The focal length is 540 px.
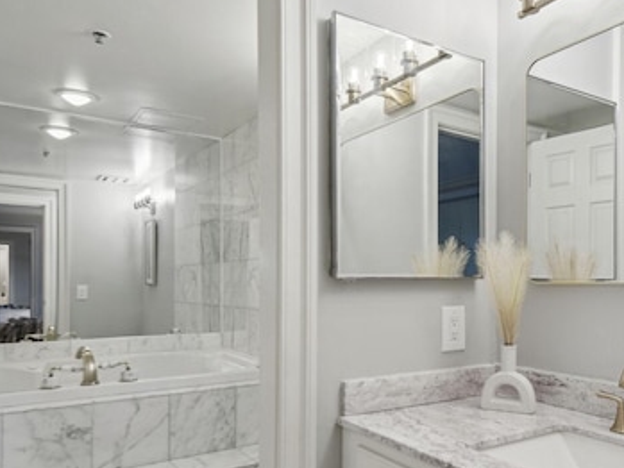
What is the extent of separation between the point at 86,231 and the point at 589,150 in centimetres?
351

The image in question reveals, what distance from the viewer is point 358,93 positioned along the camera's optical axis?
4.98 ft

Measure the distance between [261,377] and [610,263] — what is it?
1002 mm

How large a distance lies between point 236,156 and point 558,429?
10.2 feet

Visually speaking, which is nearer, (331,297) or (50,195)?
(331,297)

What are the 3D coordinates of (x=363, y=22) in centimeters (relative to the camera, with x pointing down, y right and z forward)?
(-57, 15, 153)

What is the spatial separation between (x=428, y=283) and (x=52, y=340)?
3.04m

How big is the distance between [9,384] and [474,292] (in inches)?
121

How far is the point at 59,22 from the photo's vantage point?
2.58 m

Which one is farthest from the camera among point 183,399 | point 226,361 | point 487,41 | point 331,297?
point 226,361

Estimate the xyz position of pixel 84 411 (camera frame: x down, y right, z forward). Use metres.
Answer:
(0.87, -1.06, 2.77)

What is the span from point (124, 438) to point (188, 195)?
1.92 meters

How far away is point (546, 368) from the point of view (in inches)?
60.4

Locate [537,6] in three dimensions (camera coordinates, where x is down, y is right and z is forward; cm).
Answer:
(-63, 63, 149)

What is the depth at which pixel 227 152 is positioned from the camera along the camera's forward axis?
4.11 metres

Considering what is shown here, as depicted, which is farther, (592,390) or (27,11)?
(27,11)

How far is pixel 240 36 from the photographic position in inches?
104

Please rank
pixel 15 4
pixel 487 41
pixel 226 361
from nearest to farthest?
pixel 487 41 → pixel 15 4 → pixel 226 361

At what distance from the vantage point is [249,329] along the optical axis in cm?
363

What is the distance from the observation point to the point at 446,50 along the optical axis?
1.66 meters

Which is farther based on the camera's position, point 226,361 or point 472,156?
point 226,361

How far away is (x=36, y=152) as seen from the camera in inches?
156

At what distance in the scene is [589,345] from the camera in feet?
4.63
